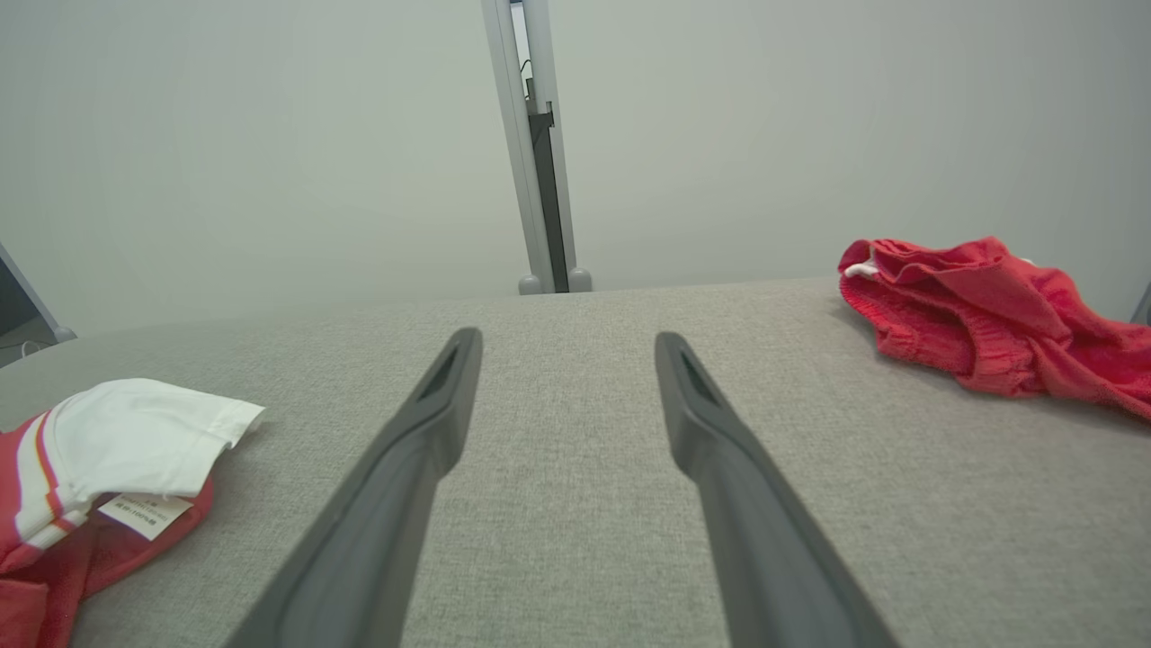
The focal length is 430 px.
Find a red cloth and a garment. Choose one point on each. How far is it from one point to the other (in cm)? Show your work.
Red cloth: at (977, 313), depth: about 22.1 cm
Garment: at (133, 437), depth: about 20.7 cm
Offset in the image plane: about 43.7 cm
Depth offset = 22.1 - 20.7 = 1.4 cm
Total distance = sqrt(offset in the image plane^2 + depth offset^2) = sqrt(43.7^2 + 1.4^2) = 43.7 cm
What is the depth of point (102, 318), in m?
0.836
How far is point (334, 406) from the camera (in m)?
0.281
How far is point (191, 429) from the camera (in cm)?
22.1
